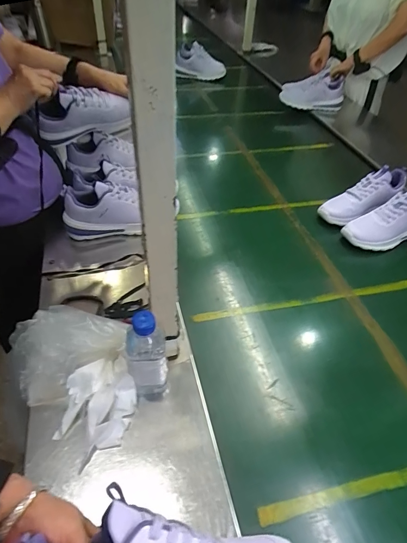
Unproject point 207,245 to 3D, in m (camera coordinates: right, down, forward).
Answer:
(0.010, -0.065, 0.893)

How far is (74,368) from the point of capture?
562 mm

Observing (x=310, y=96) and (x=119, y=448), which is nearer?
(x=119, y=448)

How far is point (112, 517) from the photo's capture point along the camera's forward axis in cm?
31.3

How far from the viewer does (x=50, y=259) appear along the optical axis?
2.531ft

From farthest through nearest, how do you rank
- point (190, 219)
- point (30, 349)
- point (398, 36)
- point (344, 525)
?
point (398, 36), point (190, 219), point (30, 349), point (344, 525)

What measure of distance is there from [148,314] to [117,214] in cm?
38.5

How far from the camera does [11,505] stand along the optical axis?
1.075 feet

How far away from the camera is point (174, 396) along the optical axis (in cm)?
57.6

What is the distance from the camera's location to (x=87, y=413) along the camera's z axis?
527mm

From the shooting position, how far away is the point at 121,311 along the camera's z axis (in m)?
0.68

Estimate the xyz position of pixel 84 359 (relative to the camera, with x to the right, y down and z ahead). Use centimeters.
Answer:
(-19.0, 14.2, 56.7)

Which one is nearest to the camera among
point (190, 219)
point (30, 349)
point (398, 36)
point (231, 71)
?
point (30, 349)

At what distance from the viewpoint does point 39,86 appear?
0.67 m

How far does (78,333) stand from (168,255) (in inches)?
8.86

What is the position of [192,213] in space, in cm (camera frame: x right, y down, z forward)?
(-2.8, -15.7, 94.7)

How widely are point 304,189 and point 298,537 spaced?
1.51 metres

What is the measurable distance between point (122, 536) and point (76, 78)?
86.5cm

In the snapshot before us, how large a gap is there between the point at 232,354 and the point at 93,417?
263 millimetres

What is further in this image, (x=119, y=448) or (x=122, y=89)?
(x=122, y=89)

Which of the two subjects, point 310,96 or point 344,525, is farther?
point 310,96

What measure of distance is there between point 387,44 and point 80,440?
1.66 m

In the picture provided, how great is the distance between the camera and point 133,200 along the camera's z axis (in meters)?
0.81
